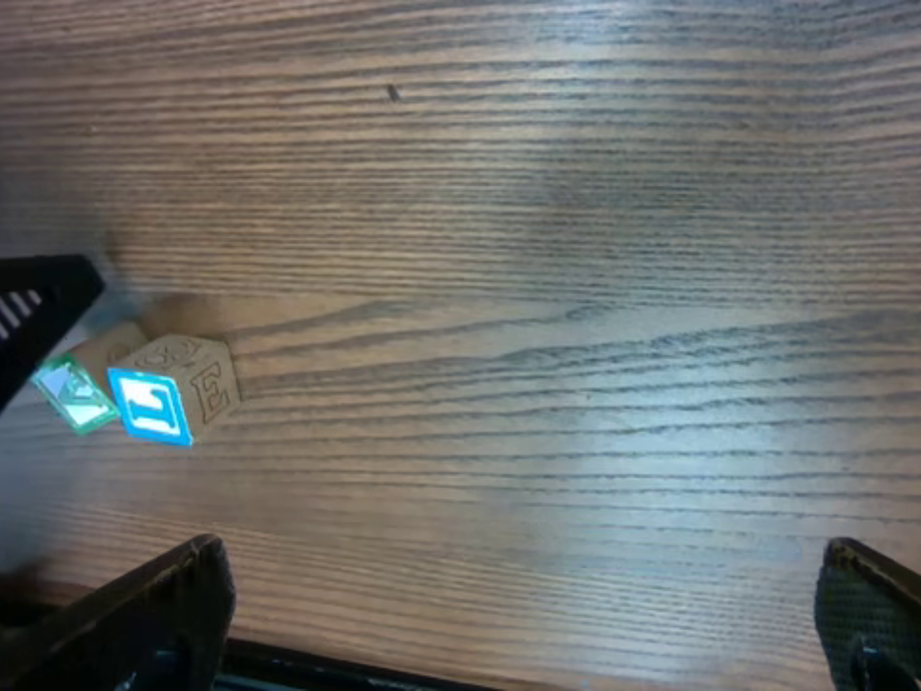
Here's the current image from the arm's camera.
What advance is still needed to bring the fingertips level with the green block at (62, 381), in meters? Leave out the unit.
0.134
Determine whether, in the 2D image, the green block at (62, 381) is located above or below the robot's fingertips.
above
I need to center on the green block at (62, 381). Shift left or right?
left
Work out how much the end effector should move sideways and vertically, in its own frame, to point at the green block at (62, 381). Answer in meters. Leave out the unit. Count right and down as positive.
[-0.175, 0.039]
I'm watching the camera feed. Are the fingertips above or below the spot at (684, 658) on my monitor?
above
